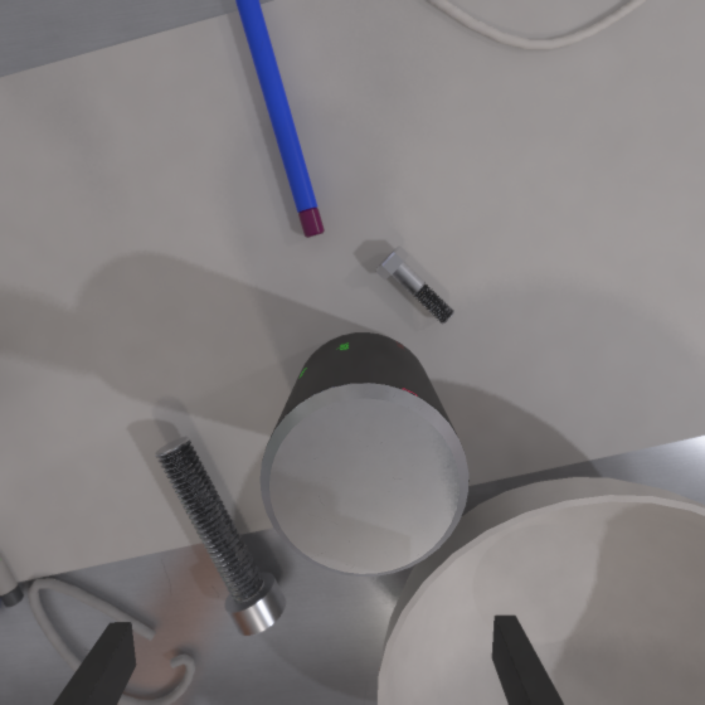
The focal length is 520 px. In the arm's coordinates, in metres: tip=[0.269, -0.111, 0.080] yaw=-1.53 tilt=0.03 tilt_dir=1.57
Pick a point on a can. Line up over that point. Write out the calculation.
Can: at (364, 461)
Spot straight below the gripper: (335, 455)
Offset right in the image: about 0.016 m
Offset up in the image: about 0.045 m
Image right, in the arm's axes = (cos(yaw), sin(yaw)) = (cos(-1.53), sin(-1.53)) = (0.041, -0.999)
Image up, in the arm's axes = (-sin(yaw), cos(yaw)) = (0.999, 0.041)
Move = offset right * image right + offset up * image up = 0.016 * (0.041, -0.999) + 0.045 * (0.999, 0.041) = (0.046, -0.014) m
New position = tip + move = (0.269, -0.111) + (0.046, -0.014) = (0.315, -0.125) m
Distance to move = sqrt(0.046^2 + (-0.014)^2) = 0.048 m
Lined up to begin with (within 0.02 m)? 0.048 >= 0.02, so no
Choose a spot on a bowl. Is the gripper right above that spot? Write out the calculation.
Bowl: at (567, 593)
Spot straight below the gripper: (335, 455)
Offset right in the image: about 0.136 m
Offset up in the image: about -0.087 m
Image right, in the arm's axes = (cos(yaw), sin(yaw)) = (cos(-1.53), sin(-1.53)) = (0.041, -0.999)
Image up, in the arm's axes = (-sin(yaw), cos(yaw)) = (0.999, 0.041)
Move = offset right * image right + offset up * image up = 0.136 * (0.041, -0.999) + (-0.087) * (0.999, 0.041) = (-0.081, -0.139) m
New position = tip + move = (0.269, -0.111) + (-0.081, -0.139) = (0.188, -0.250) m
Distance to move = sqrt((-0.081)^2 + (-0.139)^2) = 0.161 m
Lined up (within 0.02 m)? 0.161 >= 0.02, so no
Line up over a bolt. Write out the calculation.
Bolt: at (223, 541)
Spot straight below the gripper: (335, 455)
Offset right in the image: about -0.061 m
Offset up in the image: about -0.040 m
Image right, in the arm's axes = (cos(yaw), sin(yaw)) = (cos(-1.53), sin(-1.53)) = (0.041, -0.999)
Image up, in the arm's axes = (-sin(yaw), cos(yaw)) = (0.999, 0.041)
Move = offset right * image right + offset up * image up = -0.061 * (0.041, -0.999) + (-0.040) * (0.999, 0.041) = (-0.042, 0.059) m
New position = tip + move = (0.269, -0.111) + (-0.042, 0.059) = (0.227, -0.052) m
Distance to move = sqrt((-0.042)^2 + 0.059^2) = 0.072 m
Lined up to begin with (within 0.02 m)? 0.072 >= 0.02, so no
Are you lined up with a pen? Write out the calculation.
Pen: at (280, 116)
Spot straight below the gripper: (335, 455)
Offset right in the image: about -0.024 m
Offset up in the image: about 0.177 m
Image right, in the arm's axes = (cos(yaw), sin(yaw)) = (cos(-1.53), sin(-1.53)) = (0.041, -0.999)
Image up, in the arm's axes = (-sin(yaw), cos(yaw)) = (0.999, 0.041)
Move = offset right * image right + offset up * image up = -0.024 * (0.041, -0.999) + 0.177 * (0.999, 0.041) = (0.176, 0.031) m
New position = tip + move = (0.269, -0.111) + (0.176, 0.031) = (0.445, -0.080) m
Distance to move = sqrt(0.176^2 + 0.031^2) = 0.179 m
Lined up (within 0.02 m)? 0.179 >= 0.02, so no
